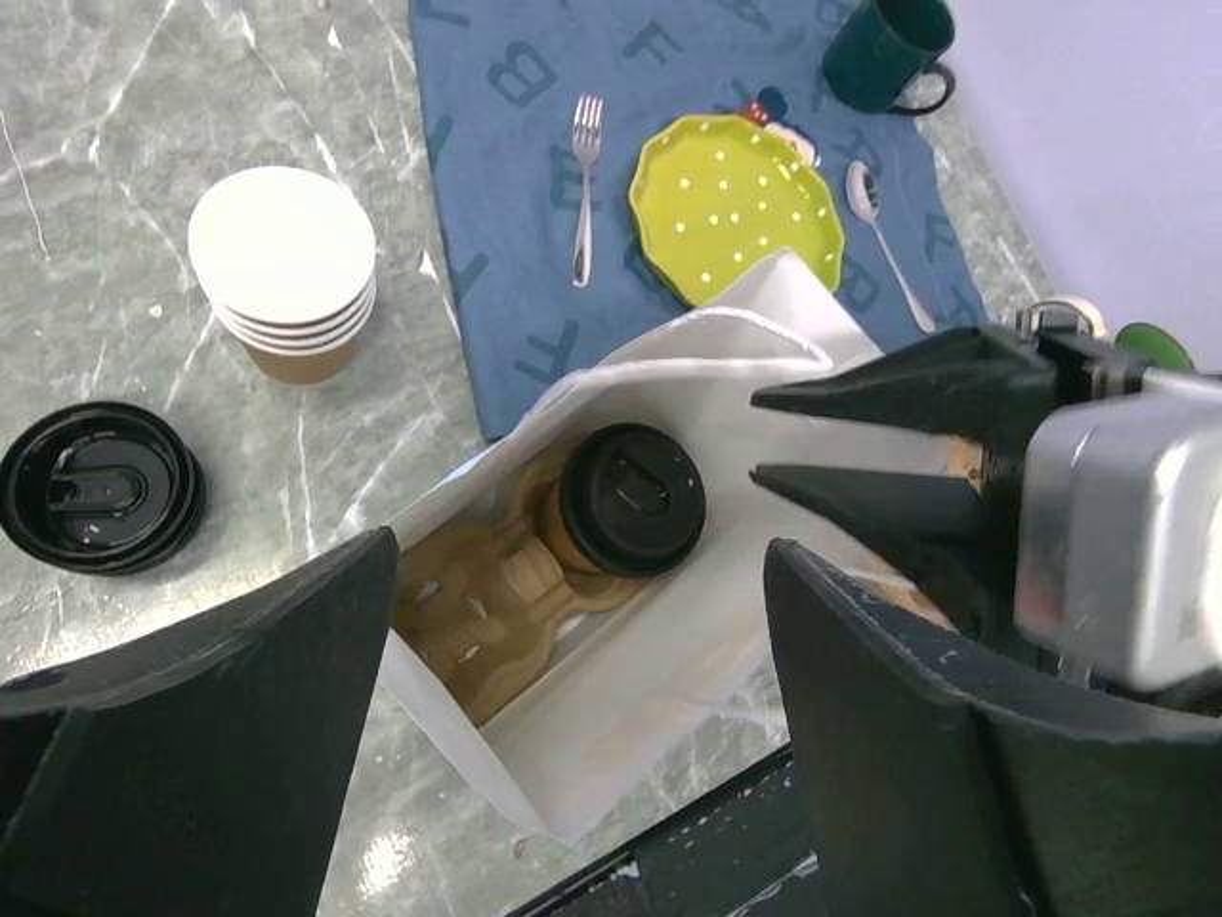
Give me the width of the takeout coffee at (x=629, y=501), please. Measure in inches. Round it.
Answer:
Looks like 3 in.
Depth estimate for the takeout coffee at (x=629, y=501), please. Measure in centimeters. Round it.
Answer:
Somewhere near 41 cm.
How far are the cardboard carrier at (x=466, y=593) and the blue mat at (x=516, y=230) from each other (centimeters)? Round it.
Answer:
They're about 27 cm apart.
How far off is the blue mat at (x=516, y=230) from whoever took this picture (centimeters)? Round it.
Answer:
I'd say 56 cm.
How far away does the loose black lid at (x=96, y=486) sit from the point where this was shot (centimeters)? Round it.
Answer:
The depth is 40 cm.
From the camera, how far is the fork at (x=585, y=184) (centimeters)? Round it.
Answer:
The depth is 59 cm.
